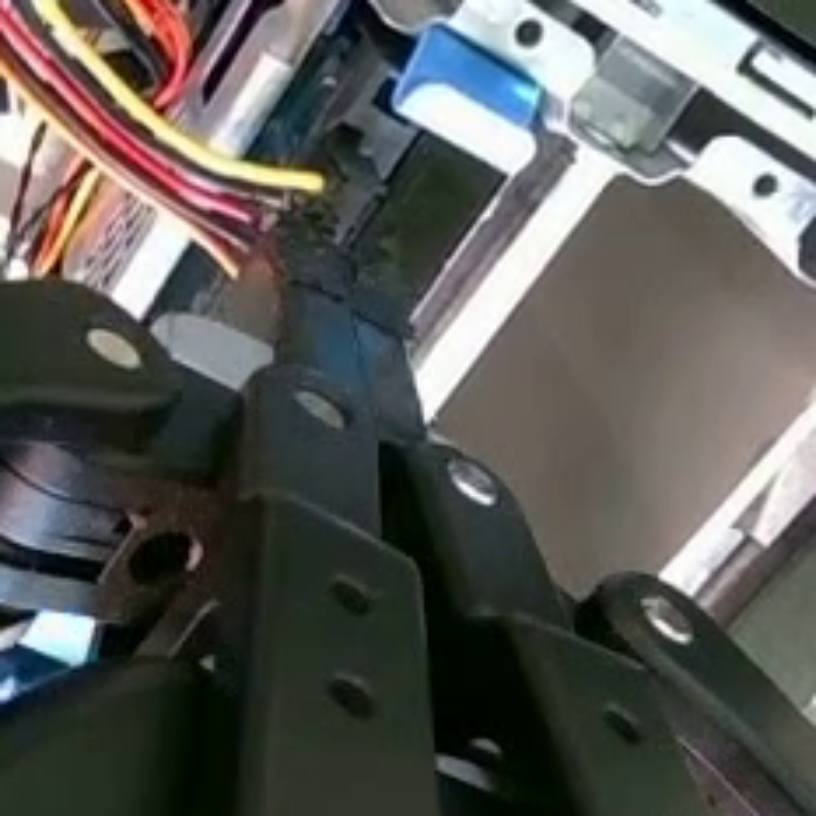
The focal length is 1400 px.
Question: I'd like to know the width of the blue caddy. (Unit: cm)
Answer: approx. 1.7 centimetres

Question: If I'm looking through this camera, how far away is the blue caddy, in cm?
Answer: approx. 15.9 centimetres

